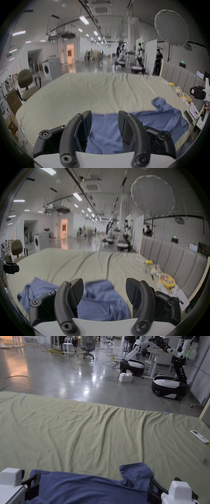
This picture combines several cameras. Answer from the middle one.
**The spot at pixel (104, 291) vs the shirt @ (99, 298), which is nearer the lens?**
The shirt @ (99, 298)

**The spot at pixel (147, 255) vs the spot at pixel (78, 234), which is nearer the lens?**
The spot at pixel (147, 255)

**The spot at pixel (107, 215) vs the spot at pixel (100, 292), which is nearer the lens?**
The spot at pixel (100, 292)

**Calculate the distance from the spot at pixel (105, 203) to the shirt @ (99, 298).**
838 centimeters

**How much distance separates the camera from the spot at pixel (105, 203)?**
605 centimeters

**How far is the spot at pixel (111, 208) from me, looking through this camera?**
654 centimeters

